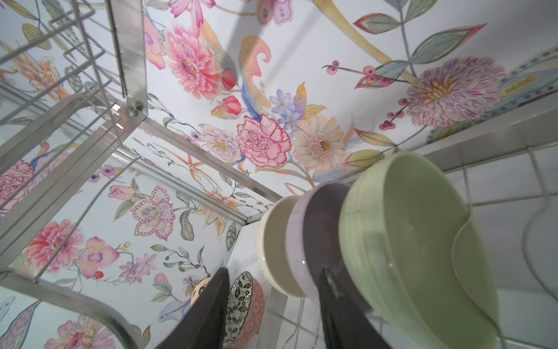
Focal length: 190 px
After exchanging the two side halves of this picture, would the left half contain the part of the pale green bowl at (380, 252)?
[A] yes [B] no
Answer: A
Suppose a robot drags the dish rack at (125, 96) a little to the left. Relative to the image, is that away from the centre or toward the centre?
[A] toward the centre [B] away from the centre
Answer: B
